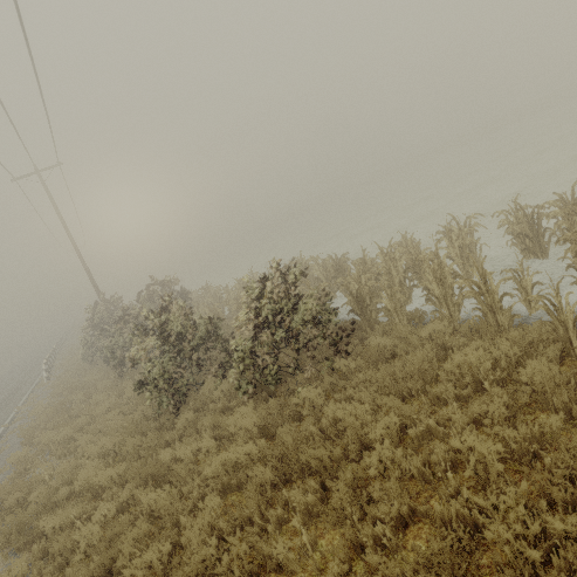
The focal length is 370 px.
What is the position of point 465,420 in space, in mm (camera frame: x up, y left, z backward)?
(-1843, -2441, -5524)

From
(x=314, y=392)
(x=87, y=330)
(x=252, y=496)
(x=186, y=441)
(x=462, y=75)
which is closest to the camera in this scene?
(x=252, y=496)

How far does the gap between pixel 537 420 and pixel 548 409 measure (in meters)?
0.50

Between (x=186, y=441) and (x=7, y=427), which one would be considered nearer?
(x=186, y=441)

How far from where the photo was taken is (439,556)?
3.67 meters

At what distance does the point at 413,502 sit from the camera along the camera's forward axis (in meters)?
4.58

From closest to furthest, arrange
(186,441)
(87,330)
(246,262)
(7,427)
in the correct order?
1. (186,441)
2. (7,427)
3. (87,330)
4. (246,262)

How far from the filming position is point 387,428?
621 centimetres

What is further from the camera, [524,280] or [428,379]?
[524,280]

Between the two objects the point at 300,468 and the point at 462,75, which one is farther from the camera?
the point at 462,75

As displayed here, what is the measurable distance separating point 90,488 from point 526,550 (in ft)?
25.9

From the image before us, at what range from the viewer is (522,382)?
566cm

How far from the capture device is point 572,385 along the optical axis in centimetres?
502

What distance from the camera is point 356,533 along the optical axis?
14.3 feet

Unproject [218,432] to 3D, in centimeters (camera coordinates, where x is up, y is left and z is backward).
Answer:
(-302, 151, -787)

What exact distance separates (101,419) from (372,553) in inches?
408

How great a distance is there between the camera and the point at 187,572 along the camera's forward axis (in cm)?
461

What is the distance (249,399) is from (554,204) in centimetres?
799

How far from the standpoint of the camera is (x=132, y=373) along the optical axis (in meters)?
14.8

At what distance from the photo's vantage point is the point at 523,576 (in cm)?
352
